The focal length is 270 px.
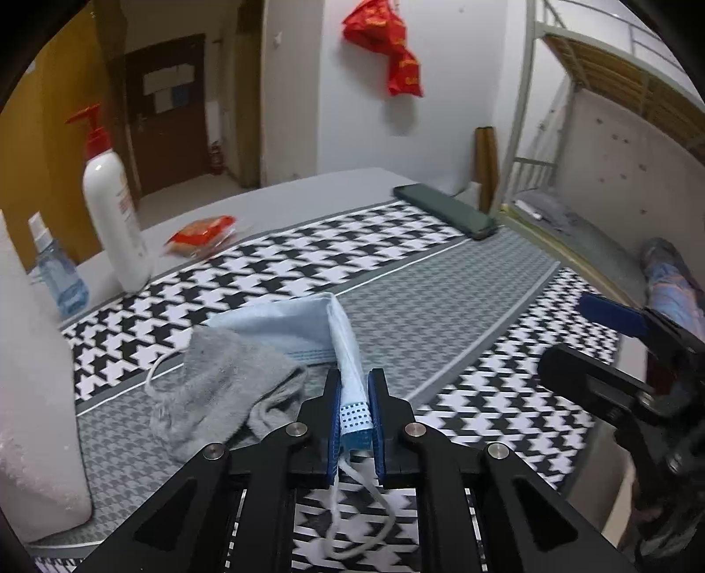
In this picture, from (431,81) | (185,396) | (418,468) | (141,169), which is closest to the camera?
(418,468)

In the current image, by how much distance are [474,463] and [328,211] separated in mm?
335

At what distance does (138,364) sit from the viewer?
0.159 meters

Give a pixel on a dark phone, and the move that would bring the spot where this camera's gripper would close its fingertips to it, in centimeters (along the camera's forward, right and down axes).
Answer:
[445, 210], offset (21.6, 12.7, -17.0)

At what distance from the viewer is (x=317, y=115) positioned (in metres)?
1.009

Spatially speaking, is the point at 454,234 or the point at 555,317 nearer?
the point at 555,317

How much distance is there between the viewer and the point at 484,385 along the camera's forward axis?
6.64 inches

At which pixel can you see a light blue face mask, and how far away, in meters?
[291,324], 0.151 meters

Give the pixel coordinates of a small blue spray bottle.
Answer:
(57, 273)

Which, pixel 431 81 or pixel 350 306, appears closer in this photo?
pixel 350 306

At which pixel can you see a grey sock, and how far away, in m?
(220, 388), 0.132 m

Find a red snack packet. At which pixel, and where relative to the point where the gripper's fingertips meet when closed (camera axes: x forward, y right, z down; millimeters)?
(201, 234), offset (120, -165, -113)

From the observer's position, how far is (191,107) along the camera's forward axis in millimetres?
2178

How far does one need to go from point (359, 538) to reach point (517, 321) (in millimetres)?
212

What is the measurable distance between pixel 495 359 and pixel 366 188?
13.35 inches

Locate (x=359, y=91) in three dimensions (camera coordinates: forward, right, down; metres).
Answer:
(1.009, 0.022, -1.038)

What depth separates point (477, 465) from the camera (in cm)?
6.3

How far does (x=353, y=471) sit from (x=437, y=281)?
18.3cm

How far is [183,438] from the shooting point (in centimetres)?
11.4

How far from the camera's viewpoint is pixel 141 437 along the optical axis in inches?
4.73

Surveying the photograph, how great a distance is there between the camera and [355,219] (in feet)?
1.080

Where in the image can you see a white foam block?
(27, 397)

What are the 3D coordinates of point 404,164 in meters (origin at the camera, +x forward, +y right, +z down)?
(1.470, 0.301, -0.863)
